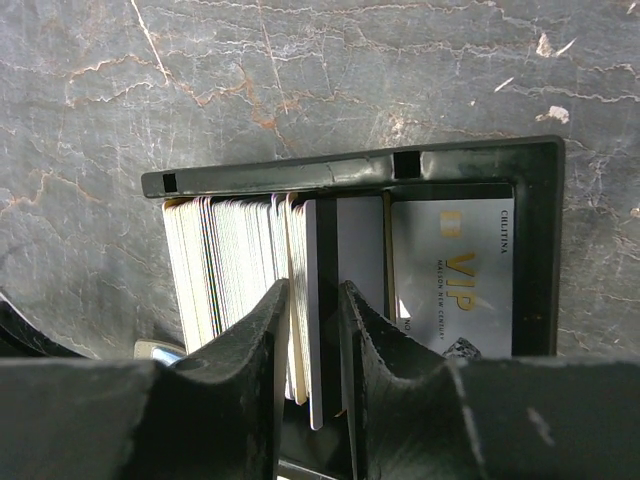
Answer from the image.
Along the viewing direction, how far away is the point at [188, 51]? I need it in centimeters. 22.7
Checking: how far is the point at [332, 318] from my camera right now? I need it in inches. 5.8
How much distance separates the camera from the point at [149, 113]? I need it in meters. 0.253
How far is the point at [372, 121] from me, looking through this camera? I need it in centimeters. 18.3
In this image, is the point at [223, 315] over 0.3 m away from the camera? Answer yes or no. No
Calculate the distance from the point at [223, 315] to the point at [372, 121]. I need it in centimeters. 11.2
